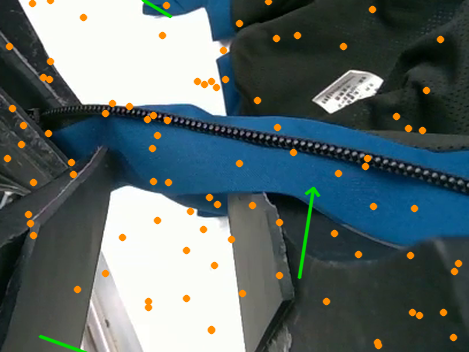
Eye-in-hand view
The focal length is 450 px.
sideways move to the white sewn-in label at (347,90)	0.103 m right
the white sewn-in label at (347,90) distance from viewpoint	0.273 m
